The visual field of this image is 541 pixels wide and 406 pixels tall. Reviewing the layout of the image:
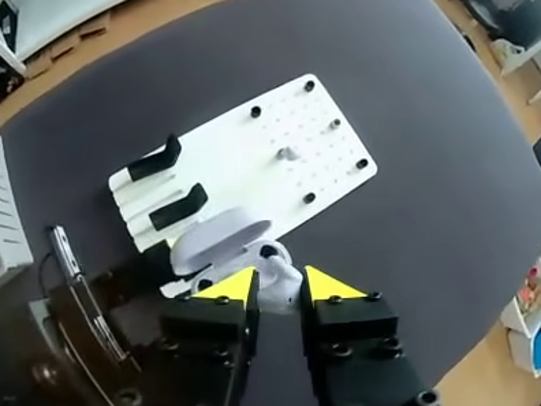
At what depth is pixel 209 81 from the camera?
34.6 centimetres

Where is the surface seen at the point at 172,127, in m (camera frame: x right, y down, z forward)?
(-0.121, -0.089, 0.333)

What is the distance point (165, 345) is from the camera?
7.4cm

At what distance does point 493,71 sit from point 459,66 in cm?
160.8

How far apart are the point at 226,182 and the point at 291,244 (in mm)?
102

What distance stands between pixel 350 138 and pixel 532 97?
2208 millimetres

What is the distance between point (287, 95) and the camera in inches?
13.73

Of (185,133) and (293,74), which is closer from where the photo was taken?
(185,133)

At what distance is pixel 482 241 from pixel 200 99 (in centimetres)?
46.3

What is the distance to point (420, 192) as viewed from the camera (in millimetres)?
357

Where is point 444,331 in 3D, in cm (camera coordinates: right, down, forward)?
(24.5, 19.6, 33.5)

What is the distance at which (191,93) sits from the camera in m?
0.341

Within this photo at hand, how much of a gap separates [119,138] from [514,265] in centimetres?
64.3

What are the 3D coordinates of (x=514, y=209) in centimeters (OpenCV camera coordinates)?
(42.6, 2.8, 37.6)

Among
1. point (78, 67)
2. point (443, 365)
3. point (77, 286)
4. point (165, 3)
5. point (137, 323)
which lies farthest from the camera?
point (165, 3)

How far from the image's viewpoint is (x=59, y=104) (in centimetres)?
31.9

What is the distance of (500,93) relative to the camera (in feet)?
1.356

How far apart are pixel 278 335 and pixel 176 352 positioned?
268 millimetres

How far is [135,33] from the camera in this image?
3.726 ft

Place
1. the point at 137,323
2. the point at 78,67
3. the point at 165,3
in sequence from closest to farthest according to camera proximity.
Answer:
the point at 137,323
the point at 78,67
the point at 165,3

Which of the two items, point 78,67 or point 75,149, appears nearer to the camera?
point 75,149

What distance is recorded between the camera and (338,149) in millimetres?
346
